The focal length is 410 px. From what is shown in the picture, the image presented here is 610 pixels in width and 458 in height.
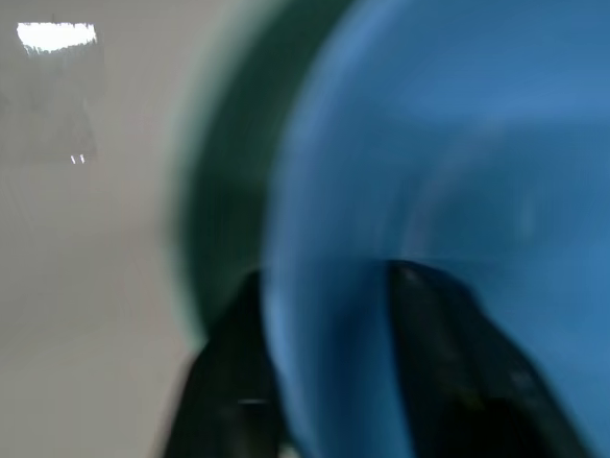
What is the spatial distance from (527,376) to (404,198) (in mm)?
50

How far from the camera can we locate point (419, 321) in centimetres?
7.1

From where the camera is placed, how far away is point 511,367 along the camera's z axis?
6.4 cm

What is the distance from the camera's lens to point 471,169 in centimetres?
10.3

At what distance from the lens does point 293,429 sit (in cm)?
6.5

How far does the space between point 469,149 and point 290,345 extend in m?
0.066

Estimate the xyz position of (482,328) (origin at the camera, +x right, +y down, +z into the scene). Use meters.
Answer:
(0.030, 0.017, 0.069)

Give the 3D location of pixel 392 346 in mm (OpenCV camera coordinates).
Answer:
(17, 23, 80)

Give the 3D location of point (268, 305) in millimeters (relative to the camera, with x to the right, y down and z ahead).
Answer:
(-6, 13, 71)

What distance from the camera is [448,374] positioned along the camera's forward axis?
6.4cm

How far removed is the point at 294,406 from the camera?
6.6 cm

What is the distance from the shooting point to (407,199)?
0.333 feet

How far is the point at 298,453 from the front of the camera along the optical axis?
2.62 inches

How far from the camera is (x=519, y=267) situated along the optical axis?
0.347 feet
